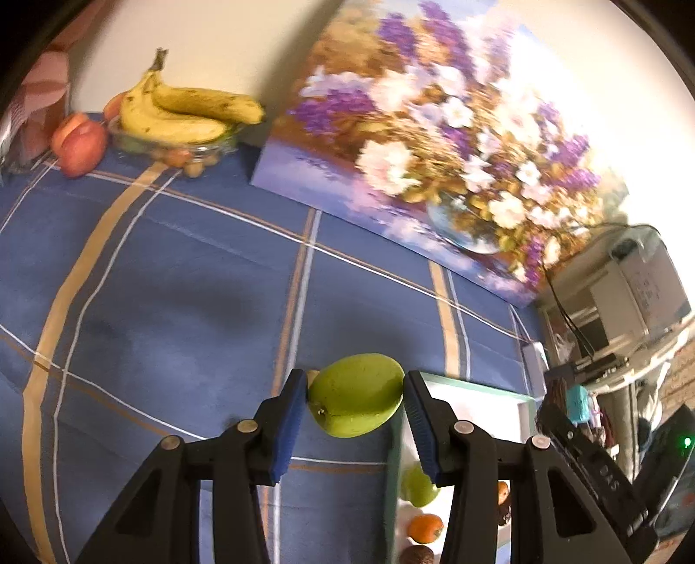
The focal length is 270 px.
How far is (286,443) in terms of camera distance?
0.07 metres

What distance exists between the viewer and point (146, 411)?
149mm

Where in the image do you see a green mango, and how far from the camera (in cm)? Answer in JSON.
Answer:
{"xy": [356, 395], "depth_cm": 11.1}

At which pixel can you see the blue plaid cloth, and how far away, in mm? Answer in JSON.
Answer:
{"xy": [174, 282], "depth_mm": 204}

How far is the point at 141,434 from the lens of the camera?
138mm

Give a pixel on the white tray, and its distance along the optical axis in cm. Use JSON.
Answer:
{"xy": [500, 393], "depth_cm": 32.4}

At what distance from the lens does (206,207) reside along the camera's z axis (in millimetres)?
257

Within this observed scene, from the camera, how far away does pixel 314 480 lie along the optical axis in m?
0.19

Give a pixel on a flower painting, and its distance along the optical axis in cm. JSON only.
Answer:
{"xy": [435, 143], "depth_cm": 27.7}

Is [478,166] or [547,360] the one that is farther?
[547,360]

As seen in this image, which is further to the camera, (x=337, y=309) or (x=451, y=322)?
(x=451, y=322)

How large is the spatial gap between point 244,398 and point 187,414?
0.166 ft

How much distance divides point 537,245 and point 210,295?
511 millimetres

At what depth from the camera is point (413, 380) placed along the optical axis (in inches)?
3.93

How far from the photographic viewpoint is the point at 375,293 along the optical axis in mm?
317

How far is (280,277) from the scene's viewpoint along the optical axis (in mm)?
264

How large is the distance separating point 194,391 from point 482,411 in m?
0.35

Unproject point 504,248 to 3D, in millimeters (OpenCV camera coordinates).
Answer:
(263, -98, 400)

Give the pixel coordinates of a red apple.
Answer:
(81, 148)

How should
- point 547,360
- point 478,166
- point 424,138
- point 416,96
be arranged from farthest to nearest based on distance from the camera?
1. point 547,360
2. point 478,166
3. point 424,138
4. point 416,96

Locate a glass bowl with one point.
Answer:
(174, 148)

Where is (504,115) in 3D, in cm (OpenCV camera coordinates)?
(19.6, -24.5, 23.6)
